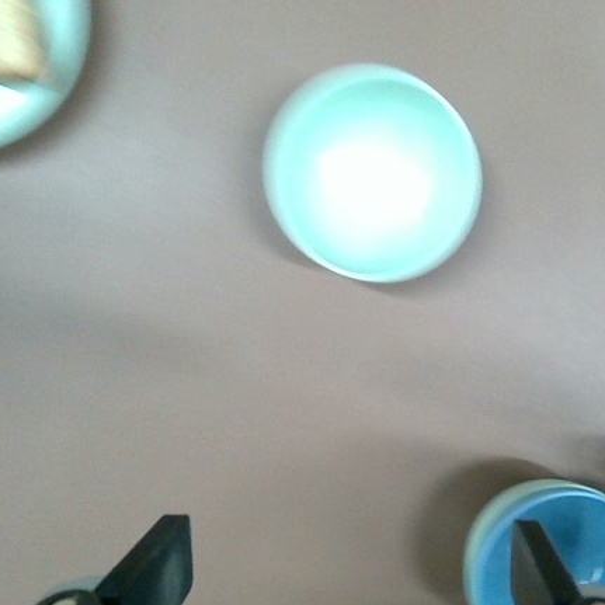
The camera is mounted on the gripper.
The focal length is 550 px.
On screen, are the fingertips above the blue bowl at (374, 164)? no
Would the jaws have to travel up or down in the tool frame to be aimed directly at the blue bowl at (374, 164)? up
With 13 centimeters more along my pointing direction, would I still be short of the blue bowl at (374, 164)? yes
